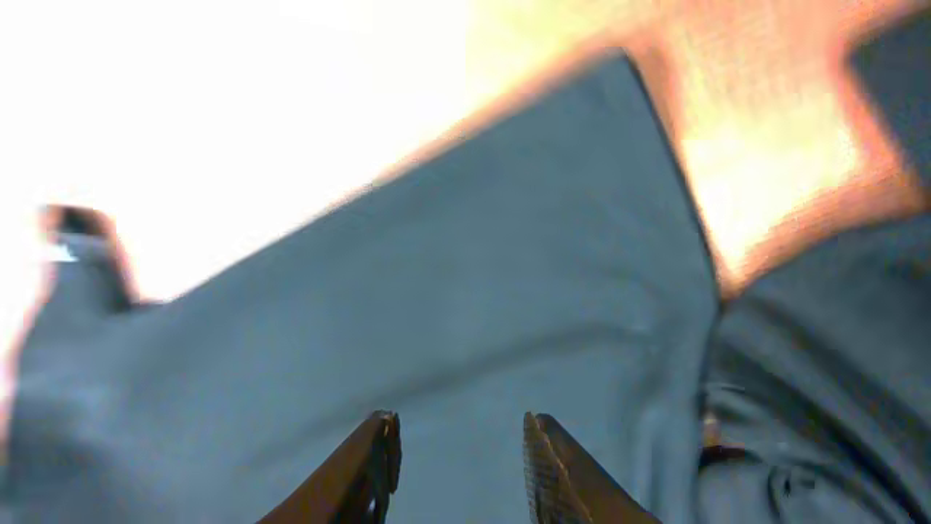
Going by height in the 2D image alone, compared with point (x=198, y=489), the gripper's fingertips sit higher.
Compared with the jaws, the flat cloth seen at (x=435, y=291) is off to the left.
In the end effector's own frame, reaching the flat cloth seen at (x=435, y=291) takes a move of 1.4 cm left, 4.7 cm down and 14.8 cm forward.
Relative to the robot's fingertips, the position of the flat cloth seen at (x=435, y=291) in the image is higher.
